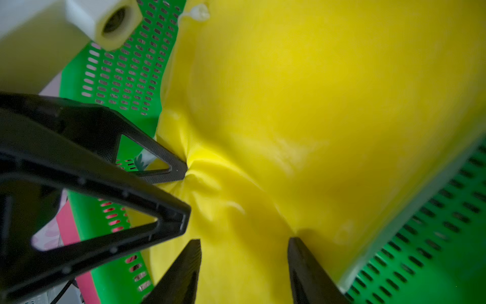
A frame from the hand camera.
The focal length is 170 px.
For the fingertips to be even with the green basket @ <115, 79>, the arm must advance 14.9cm.
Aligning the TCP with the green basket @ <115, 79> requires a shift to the left.
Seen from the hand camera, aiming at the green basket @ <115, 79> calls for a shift up.
